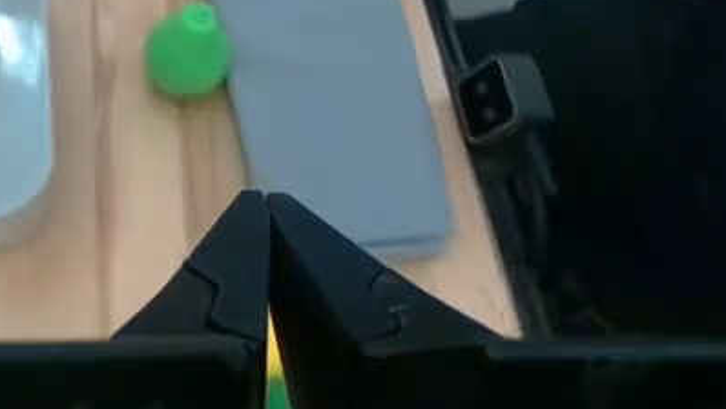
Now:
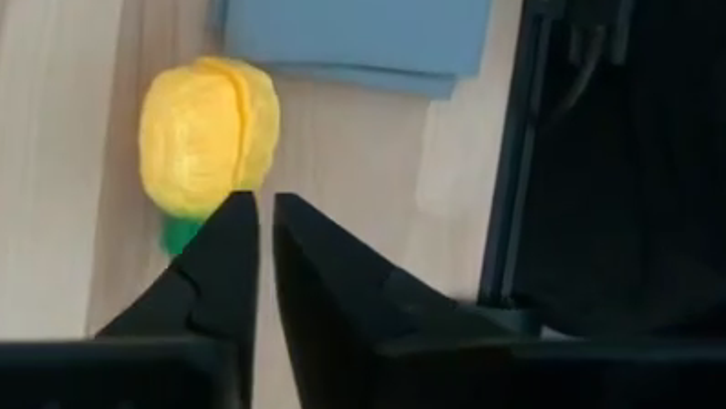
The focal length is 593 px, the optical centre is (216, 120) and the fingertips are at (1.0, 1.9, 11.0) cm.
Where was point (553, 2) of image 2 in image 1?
[497, 167]
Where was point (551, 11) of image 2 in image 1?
[499, 174]
